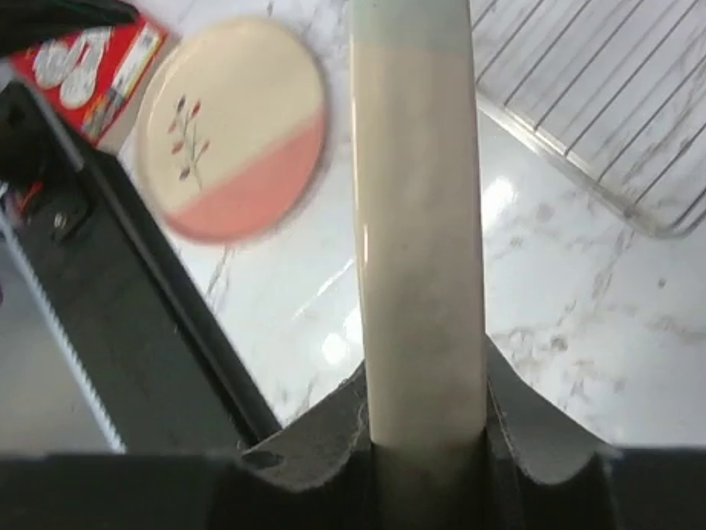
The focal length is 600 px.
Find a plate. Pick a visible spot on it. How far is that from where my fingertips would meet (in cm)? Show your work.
Where the fingertips would meet: at (436, 344), depth ≈ 14.9 cm
Plate: at (230, 117), depth ≈ 55.5 cm
Ahead = object depth - fingertip depth = 55.5 - 14.9 = 40.6 cm
Right of the fingertips ≈ -19.7 cm
Down from the fingertips ≈ -15.4 cm
Distance = sqrt(ahead^2 + right^2 + down^2) = sqrt(40.6^2 + (-19.7)^2 + (-15.4)^2) = 47.7 cm
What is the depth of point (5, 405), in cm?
61.8
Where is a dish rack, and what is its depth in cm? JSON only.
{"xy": [656, 29], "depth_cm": 43.0}
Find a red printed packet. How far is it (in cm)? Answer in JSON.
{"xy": [112, 68], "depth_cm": 59.1}
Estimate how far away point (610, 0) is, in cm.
44.3
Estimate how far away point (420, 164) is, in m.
0.081
